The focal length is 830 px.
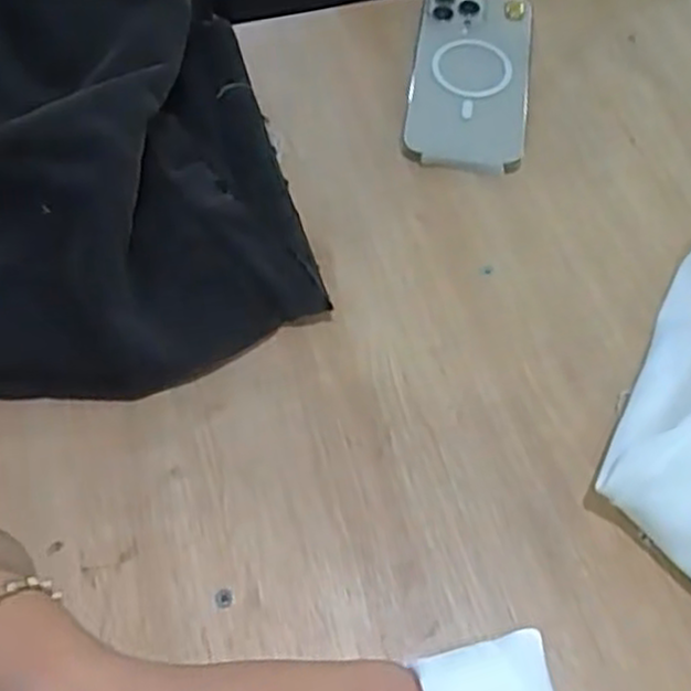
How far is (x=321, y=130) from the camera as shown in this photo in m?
0.527

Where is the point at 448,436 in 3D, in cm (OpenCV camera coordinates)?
(5.3, 4.7, 43.1)

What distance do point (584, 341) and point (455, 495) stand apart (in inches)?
4.59

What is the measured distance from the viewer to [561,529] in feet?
1.345

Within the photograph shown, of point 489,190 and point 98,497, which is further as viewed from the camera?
point 489,190

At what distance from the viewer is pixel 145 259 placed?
1.463 ft

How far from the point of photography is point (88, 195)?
44.2 cm

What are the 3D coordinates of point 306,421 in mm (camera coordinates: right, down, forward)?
(-20, 38, 436)

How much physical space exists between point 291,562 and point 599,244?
0.257 meters

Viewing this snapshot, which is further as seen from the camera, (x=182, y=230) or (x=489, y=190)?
(x=489, y=190)

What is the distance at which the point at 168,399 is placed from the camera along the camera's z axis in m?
0.443

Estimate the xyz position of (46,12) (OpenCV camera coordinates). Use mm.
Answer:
(-175, -195, 492)

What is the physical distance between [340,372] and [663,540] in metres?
0.182

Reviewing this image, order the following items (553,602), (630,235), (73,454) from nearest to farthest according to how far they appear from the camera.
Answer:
(553,602)
(73,454)
(630,235)

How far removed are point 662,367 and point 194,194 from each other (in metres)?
0.274

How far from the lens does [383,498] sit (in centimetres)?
41.7

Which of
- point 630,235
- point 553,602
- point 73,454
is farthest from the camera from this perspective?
point 630,235

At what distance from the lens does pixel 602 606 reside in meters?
0.394

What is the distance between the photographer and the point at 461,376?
44.8 centimetres

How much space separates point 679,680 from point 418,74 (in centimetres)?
38.8

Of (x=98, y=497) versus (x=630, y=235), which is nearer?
(x=98, y=497)

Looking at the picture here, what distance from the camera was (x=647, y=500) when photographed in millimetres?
381

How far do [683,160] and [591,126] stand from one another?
64 millimetres
